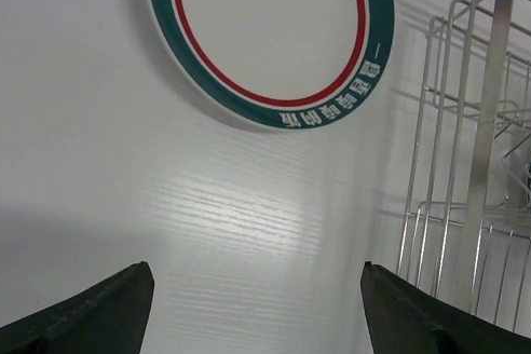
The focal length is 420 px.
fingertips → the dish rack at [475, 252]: 18.1 cm
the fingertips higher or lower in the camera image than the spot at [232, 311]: higher
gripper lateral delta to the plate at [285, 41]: right 1.7 cm
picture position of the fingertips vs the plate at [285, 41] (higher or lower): lower
